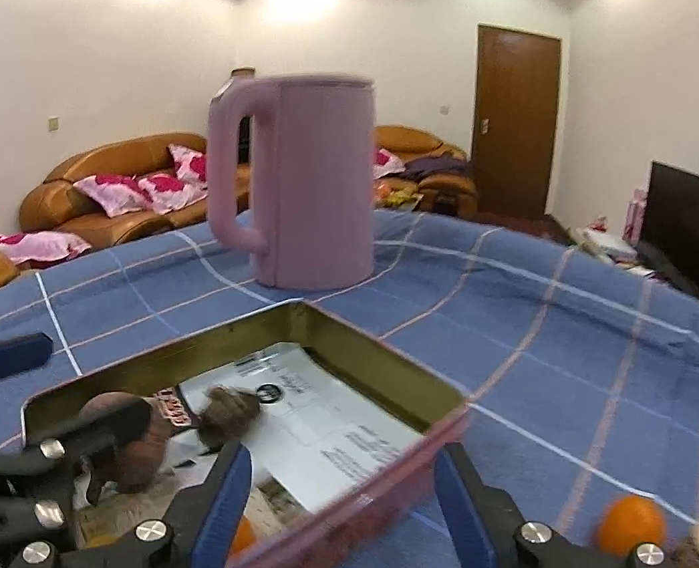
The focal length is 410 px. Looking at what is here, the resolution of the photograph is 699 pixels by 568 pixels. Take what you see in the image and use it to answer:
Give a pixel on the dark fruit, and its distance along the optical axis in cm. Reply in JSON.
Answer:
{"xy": [229, 413], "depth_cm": 22.2}

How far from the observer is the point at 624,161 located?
2.268 m

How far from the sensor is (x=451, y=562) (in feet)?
0.487

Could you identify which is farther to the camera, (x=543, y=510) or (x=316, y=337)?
(x=316, y=337)

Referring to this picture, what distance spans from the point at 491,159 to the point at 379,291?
409.2 cm

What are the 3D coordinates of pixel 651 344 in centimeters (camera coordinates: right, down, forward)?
(26.0, 4.1, 28.0)

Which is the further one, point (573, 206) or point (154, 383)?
point (573, 206)

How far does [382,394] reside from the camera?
24.8 cm

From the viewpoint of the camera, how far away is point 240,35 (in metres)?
3.986

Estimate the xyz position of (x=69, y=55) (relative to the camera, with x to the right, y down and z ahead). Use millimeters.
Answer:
(-1902, -1703, 2045)

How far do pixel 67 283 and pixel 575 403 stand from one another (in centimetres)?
47.7

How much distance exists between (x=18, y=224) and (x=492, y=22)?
4465mm

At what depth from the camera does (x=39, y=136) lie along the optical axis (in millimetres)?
1998

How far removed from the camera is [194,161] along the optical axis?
2.911m

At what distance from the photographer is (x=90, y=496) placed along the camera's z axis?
16.0 centimetres

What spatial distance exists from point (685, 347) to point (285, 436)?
33.2 centimetres

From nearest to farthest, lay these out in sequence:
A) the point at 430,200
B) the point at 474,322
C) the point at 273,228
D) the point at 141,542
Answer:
the point at 141,542 < the point at 474,322 < the point at 273,228 < the point at 430,200

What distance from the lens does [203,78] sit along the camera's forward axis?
3598 millimetres
